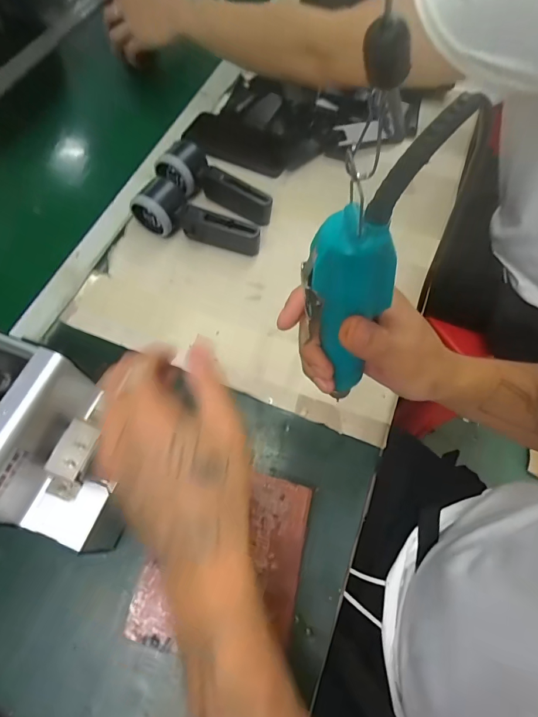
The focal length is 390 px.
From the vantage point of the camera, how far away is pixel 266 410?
1.416ft

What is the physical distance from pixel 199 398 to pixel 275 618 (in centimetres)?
19.4

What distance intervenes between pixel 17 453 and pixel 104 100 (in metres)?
1.017

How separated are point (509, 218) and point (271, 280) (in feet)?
1.539

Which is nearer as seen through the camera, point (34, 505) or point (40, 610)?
point (34, 505)

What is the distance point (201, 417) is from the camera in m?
0.249

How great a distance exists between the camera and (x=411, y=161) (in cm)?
16.9

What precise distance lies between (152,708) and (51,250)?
1.223 meters

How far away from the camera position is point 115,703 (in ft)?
1.074

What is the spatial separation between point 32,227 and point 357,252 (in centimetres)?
124.6

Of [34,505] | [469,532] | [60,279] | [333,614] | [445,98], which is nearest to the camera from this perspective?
[34,505]

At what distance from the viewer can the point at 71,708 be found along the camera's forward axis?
12.81 inches

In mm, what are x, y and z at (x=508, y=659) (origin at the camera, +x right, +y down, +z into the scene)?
(166, 209, 271)

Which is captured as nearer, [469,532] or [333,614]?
[333,614]

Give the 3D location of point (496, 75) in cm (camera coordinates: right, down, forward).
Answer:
(25.3, -31.4, 43.5)

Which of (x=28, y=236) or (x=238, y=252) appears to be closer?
(x=238, y=252)

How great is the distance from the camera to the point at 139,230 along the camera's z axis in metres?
0.529

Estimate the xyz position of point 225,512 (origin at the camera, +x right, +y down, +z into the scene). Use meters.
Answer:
(-0.026, 0.090, 0.229)

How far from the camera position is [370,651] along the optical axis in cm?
43.8

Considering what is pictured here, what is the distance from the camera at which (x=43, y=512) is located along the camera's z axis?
12.22 inches

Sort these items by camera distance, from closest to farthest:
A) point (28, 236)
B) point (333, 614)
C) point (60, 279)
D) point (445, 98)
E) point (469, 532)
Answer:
point (333, 614)
point (469, 532)
point (60, 279)
point (445, 98)
point (28, 236)

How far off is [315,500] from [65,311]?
36.4 centimetres

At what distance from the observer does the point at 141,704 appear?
32.7cm
